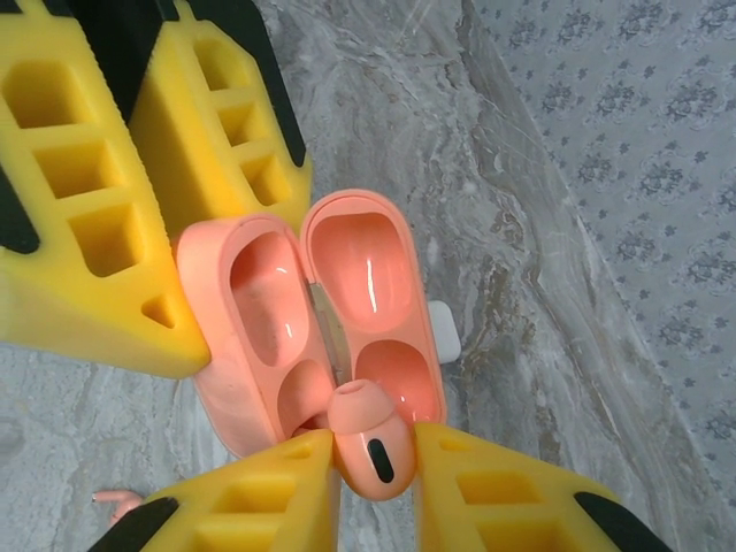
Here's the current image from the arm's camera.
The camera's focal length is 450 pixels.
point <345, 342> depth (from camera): 0.093 meters
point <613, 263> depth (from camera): 0.590 meters
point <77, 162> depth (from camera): 0.067 meters
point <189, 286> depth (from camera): 0.078 meters
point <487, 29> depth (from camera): 0.680 meters
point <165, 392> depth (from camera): 0.324 meters
